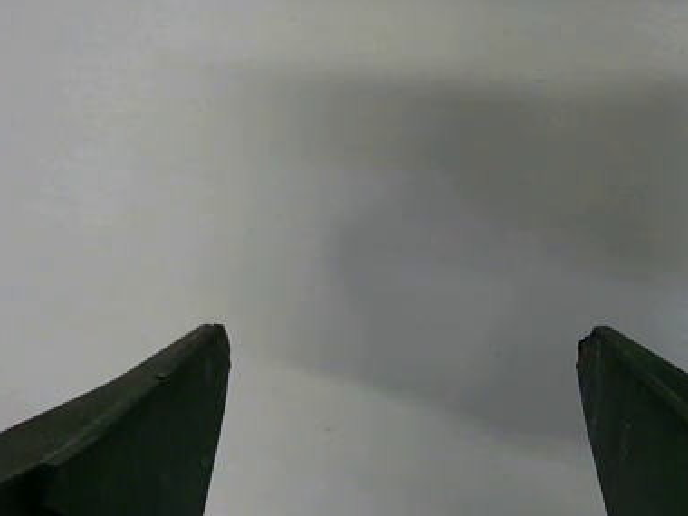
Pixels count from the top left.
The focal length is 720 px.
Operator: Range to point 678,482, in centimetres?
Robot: 9.3 cm.
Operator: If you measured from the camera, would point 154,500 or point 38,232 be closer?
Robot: Point 154,500.
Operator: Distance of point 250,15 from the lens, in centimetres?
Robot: 19.1 cm.
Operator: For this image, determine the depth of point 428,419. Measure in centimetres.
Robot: 21.1 cm.
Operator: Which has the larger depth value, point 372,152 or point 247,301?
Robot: Point 247,301.
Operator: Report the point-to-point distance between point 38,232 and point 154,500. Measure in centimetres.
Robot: 18.4 cm.
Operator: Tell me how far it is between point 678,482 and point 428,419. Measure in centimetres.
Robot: 12.1 cm.
